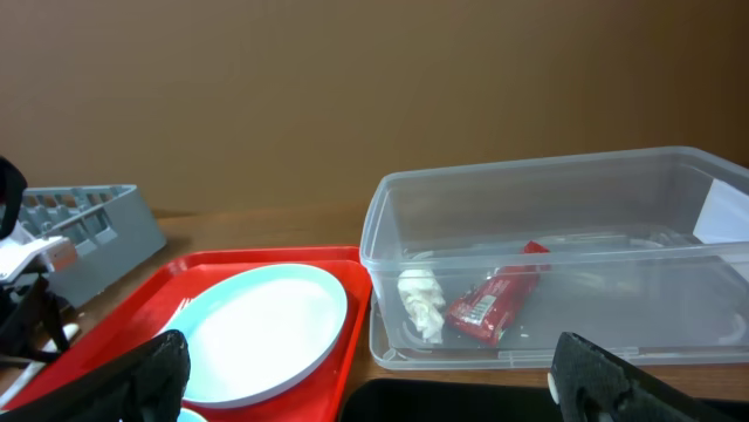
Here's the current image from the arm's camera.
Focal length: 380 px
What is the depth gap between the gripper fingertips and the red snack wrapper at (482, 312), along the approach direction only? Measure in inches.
The red snack wrapper at (482, 312) is 6.2 inches ahead.
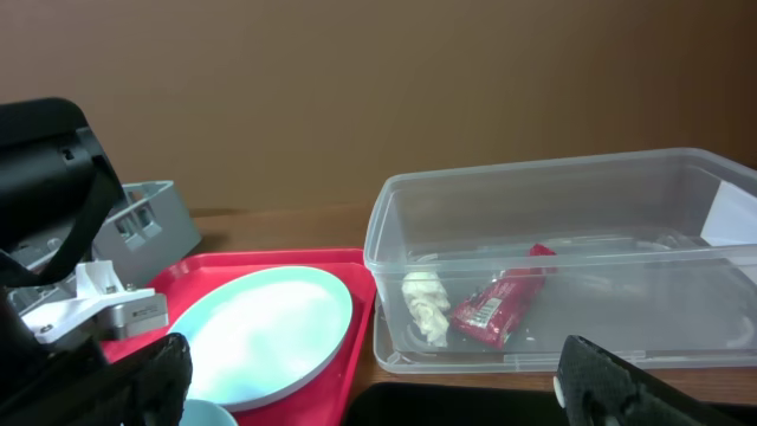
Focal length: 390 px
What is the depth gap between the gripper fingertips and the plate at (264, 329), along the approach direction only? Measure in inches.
The plate at (264, 329) is 9.0 inches ahead.
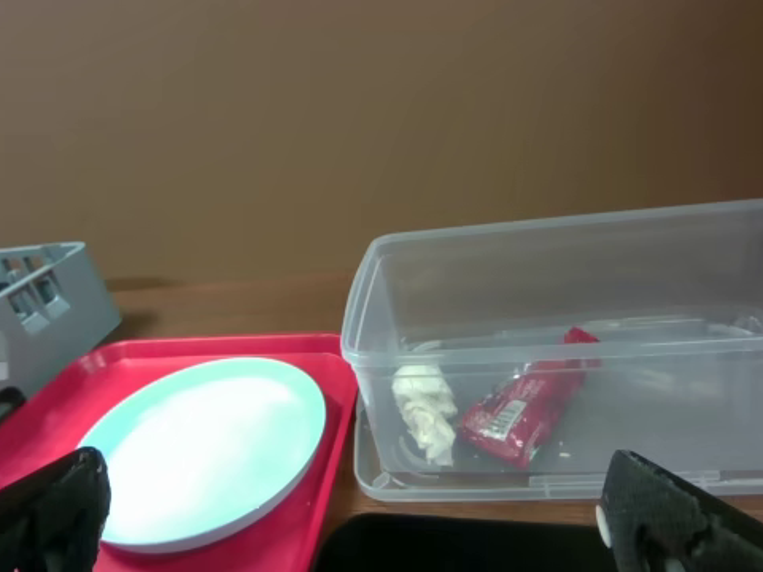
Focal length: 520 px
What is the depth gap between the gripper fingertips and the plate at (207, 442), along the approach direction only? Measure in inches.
The plate at (207, 442) is 9.0 inches ahead.
